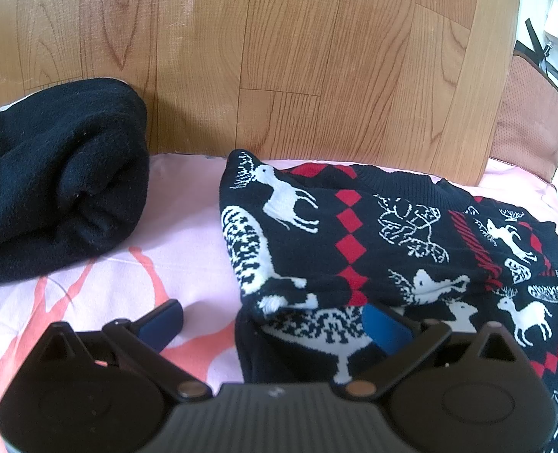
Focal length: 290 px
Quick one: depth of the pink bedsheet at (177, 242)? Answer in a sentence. The camera is separated from the pink bedsheet at (177, 242) by 188 millimetres.
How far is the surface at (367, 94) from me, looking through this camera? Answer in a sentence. The depth of the surface at (367, 94) is 288 millimetres.
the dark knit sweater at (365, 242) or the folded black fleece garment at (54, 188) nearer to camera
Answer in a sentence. Comparing how far the dark knit sweater at (365, 242) and the folded black fleece garment at (54, 188) are from the camera, the nearer is the folded black fleece garment.
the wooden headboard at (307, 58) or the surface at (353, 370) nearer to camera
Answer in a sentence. Comparing the wooden headboard at (307, 58) and the surface at (353, 370), the smaller distance from the camera belongs to the surface at (353, 370).
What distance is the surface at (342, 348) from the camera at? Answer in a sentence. The image puts the surface at (342, 348) at a depth of 137 millimetres.
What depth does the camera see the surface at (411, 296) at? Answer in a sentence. The surface at (411, 296) sits 158 millimetres from the camera.
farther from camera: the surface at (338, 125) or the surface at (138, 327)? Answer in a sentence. Out of the surface at (338, 125) and the surface at (138, 327), the one further from the camera is the surface at (338, 125).
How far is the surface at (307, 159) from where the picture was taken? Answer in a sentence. The depth at the surface at (307, 159) is 331 millimetres.
